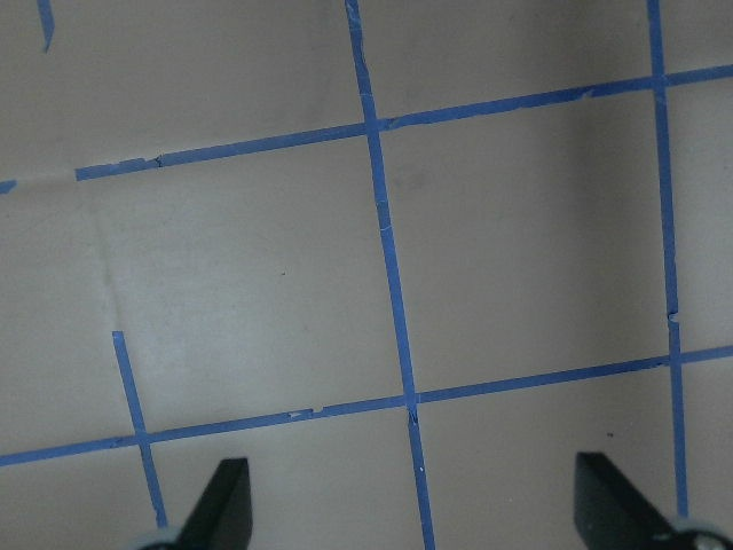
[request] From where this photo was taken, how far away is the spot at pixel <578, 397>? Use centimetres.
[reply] 48.0 centimetres
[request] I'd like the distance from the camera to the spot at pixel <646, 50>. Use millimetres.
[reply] 430 millimetres
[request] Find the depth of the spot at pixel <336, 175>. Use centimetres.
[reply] 44.6 centimetres
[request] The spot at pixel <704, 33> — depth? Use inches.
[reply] 16.8 inches
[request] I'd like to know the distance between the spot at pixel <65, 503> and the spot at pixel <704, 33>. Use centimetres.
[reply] 69.3 centimetres
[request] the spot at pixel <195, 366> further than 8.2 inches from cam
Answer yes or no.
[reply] yes
